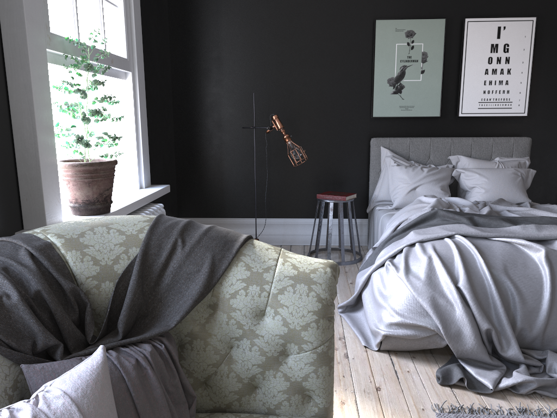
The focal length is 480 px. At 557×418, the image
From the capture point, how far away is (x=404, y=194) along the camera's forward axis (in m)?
4.97

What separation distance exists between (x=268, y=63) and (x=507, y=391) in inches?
165

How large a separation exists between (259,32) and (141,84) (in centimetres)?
186

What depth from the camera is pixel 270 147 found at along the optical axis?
5.73 metres

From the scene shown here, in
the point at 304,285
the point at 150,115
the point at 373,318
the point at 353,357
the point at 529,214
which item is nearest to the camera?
the point at 304,285

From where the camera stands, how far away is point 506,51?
5330mm

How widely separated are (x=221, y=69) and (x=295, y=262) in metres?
4.21

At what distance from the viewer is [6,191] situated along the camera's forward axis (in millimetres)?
2528

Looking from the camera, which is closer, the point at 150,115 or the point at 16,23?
the point at 16,23

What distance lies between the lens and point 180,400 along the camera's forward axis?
1630mm

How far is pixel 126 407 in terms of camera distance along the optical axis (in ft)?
4.64

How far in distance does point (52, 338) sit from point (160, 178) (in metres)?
3.94

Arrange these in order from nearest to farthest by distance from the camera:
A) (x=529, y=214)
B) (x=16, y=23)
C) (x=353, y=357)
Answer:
1. (x=16, y=23)
2. (x=353, y=357)
3. (x=529, y=214)

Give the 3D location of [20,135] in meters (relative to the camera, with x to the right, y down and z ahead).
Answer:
(-1.38, -0.44, 2.57)

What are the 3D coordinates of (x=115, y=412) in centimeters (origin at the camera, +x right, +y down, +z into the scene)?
(-43, 51, 127)

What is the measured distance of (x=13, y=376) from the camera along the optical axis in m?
1.36

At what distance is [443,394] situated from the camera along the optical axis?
2677 mm

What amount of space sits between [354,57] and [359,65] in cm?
11

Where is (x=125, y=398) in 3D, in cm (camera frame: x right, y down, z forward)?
(-45, 53, 142)

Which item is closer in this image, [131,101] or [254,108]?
[131,101]

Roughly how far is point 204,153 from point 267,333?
4263mm

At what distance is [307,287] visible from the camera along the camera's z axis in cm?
180

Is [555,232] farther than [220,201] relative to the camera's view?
No
